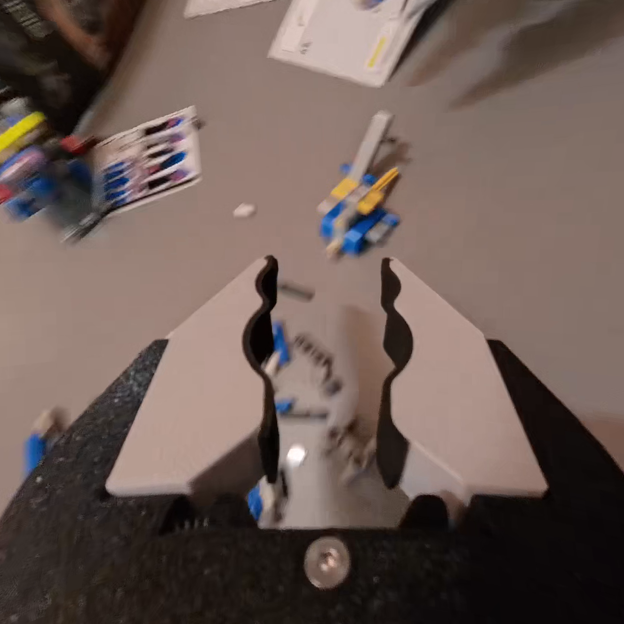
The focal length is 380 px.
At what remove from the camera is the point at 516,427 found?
0.07 m

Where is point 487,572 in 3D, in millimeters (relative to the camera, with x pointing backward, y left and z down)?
(-49, -23, 34)

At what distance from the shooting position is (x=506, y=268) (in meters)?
0.18

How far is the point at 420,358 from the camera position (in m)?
0.09

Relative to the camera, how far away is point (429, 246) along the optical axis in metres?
0.20

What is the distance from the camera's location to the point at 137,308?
0.24m

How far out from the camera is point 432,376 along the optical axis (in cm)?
8.3

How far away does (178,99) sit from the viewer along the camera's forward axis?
0.30 metres

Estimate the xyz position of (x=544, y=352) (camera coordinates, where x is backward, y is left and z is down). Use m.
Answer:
(-0.167, -0.107, 0.018)

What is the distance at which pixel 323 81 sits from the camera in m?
0.27

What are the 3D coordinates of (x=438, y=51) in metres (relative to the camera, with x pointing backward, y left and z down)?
(-0.245, -0.087, -0.176)

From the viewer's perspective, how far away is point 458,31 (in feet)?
0.81
